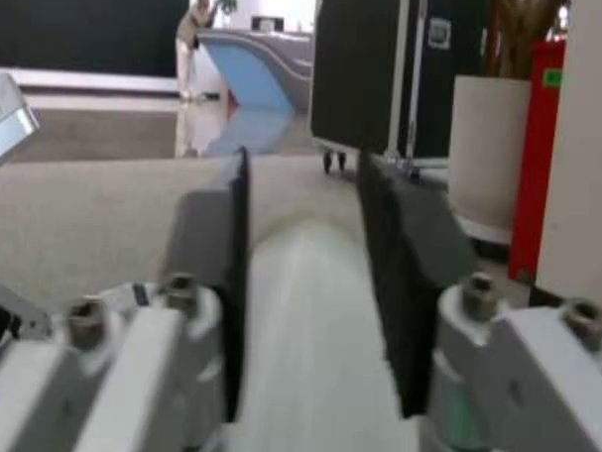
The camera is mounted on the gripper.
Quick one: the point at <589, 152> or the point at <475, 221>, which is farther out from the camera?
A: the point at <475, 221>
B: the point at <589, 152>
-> A
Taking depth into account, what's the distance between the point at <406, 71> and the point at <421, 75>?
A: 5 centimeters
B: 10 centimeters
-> B
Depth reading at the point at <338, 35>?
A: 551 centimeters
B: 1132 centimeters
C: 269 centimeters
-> C
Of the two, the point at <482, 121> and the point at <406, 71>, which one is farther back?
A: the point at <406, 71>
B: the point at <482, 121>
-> A
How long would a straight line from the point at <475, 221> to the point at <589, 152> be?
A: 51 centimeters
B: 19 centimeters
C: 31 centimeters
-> A
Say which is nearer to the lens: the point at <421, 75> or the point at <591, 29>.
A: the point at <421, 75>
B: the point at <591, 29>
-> B
